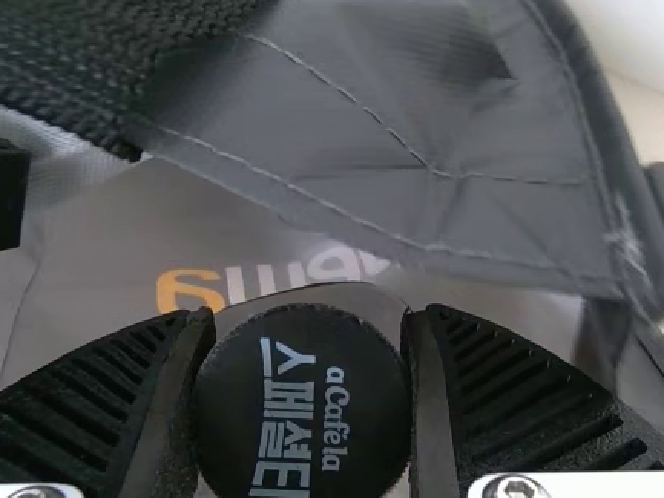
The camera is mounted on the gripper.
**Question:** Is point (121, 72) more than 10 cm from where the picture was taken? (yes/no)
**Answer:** No

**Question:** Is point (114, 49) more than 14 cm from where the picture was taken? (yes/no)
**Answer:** No

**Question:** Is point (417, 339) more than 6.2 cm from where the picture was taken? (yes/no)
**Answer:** Yes

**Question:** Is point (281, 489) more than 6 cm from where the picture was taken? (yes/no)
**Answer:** Yes

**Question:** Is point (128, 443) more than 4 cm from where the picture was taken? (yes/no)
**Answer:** Yes

